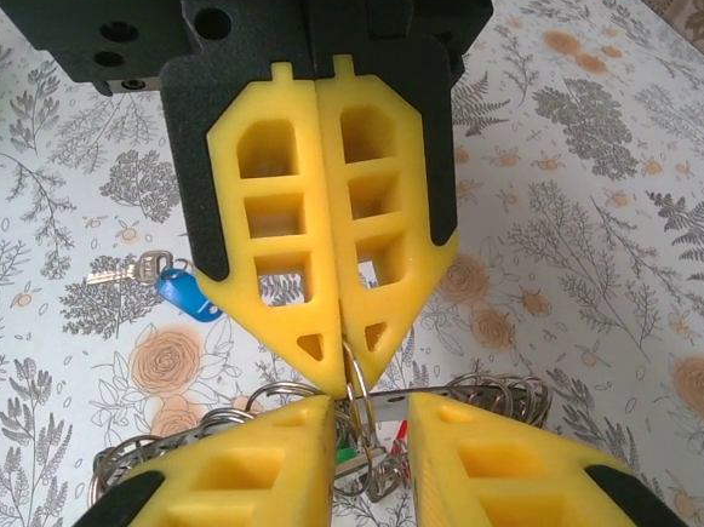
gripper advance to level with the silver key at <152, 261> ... 20.9 centimeters
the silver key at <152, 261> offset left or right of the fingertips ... 14.3 centimeters to the left
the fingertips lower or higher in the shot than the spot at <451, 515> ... higher
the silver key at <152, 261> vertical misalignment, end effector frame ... 7.6 centimeters down
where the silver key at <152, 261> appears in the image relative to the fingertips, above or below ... above
